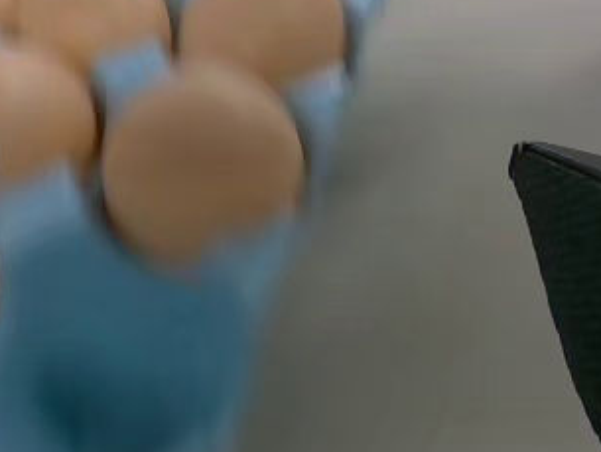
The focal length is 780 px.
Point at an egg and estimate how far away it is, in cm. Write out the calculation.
Position in the image: (203, 162)
Edges: (106, 203), (286, 113)
Apparent size = √((286 - 106)² + (203 - 113)²) = 201 px
True size ≈ 4.2 cm
Distance from the camera = focal length × true size / apparent size = 780 × 4.2 / 201 = 16.3 cm
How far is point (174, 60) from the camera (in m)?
0.21
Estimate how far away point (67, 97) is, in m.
0.17
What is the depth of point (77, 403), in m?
0.13
